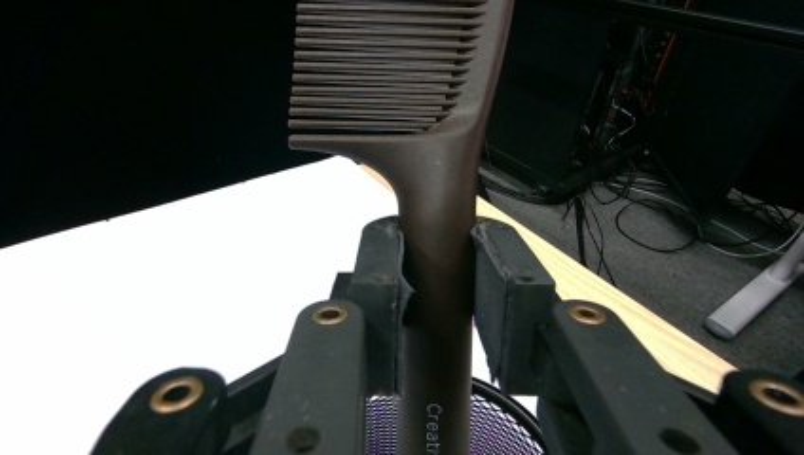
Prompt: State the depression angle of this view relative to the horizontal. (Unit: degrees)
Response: Approx. 38 deg

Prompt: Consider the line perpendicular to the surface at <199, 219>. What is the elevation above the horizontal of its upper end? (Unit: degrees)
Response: Approx. 90 deg

